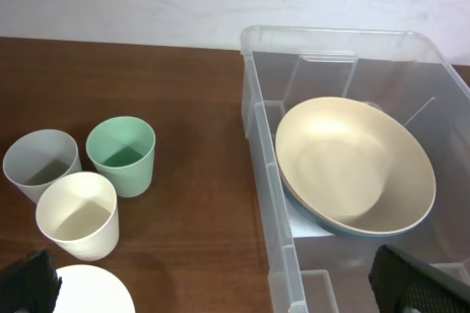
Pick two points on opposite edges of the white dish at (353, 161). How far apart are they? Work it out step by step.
Real span ≈ 20.5 cm
Edges: (278, 129), (430, 205)
Span in pixels = √((430 − 278)² + (205 − 129)²) = 170 px
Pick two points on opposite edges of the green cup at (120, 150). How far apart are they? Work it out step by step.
Real span ≈ 9.5 cm
Edges: (120, 117), (120, 195)
Span in pixels = 195 − 117 = 78 px
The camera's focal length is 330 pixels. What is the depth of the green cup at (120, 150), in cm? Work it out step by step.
Depth = focal length × real span ÷ span in pixels = 330 × 9.5 ÷ 78 = 40.2 cm
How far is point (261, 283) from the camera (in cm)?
37.1
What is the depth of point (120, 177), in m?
0.366
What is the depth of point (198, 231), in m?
0.404
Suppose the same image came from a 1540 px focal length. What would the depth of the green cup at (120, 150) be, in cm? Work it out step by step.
Depth = focal length × real span ÷ span in pixels = 1540 × 9.5 ÷ 78 = 187.6 cm
